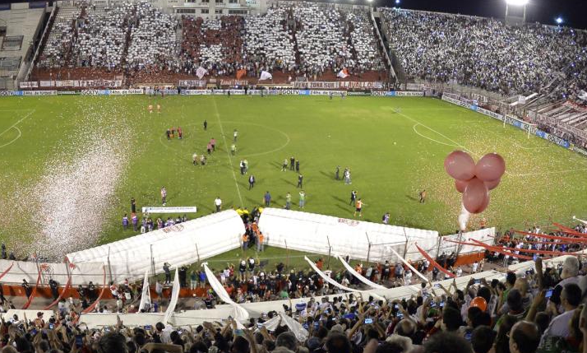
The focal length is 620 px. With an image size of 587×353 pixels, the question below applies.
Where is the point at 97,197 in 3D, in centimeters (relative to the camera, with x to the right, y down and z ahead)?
(-1020, 104, 3255)

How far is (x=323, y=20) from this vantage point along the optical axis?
77.3 metres

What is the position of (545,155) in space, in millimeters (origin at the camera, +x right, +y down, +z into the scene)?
(16688, -1400, 41560)

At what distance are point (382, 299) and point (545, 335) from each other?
1190 centimetres

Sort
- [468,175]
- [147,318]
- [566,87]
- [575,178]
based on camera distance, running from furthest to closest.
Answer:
[566,87], [575,178], [468,175], [147,318]

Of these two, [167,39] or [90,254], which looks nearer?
[90,254]

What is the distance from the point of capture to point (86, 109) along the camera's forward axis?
172 ft

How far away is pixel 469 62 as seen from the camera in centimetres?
6593

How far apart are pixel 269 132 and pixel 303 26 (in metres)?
33.7

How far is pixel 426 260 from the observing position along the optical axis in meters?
24.9

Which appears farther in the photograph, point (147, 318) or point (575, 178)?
point (575, 178)

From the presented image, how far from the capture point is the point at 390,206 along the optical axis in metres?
32.4

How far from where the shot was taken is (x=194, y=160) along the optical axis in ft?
125

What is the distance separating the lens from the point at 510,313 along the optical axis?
28.1ft

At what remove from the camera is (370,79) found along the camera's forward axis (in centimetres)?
6825

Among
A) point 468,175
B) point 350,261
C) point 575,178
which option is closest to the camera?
point 468,175

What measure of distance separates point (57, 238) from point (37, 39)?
152ft

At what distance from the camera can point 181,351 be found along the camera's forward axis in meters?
8.66

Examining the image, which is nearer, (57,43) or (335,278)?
(335,278)

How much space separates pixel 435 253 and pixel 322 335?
15.2 m

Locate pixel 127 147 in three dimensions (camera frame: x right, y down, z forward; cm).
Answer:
(-1091, -192, 4101)

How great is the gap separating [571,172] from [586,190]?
10.7ft

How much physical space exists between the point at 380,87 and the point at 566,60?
18239 mm
